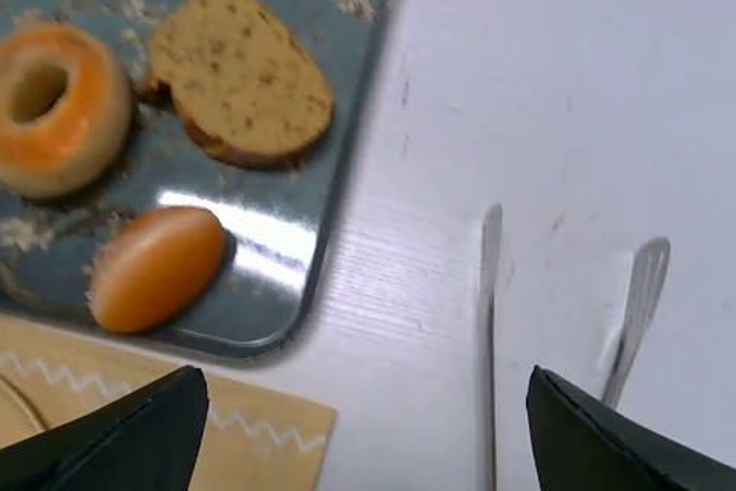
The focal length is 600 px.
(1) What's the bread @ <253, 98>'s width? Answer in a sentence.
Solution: The real-world width of the bread @ <253, 98> is close to 11.1 cm.
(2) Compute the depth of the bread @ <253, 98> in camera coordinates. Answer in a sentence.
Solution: From where the picture was taken, the bread @ <253, 98> is about 34.2 cm away.
